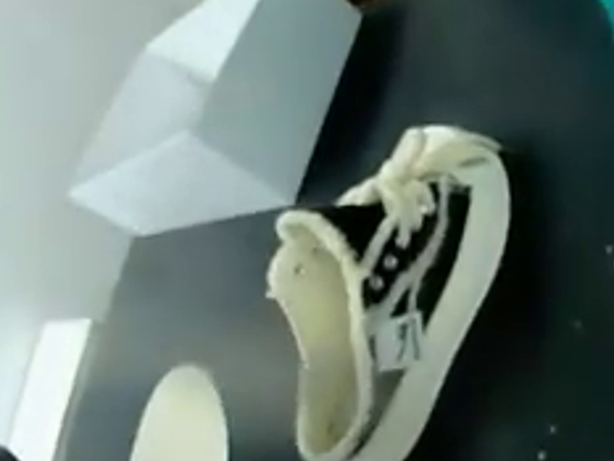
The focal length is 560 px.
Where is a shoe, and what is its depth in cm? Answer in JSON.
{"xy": [383, 272], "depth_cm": 33.1}
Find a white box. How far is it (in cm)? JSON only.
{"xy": [214, 119], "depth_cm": 50.8}
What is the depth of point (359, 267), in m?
0.313
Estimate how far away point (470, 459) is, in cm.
33.1
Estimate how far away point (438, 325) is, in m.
0.353
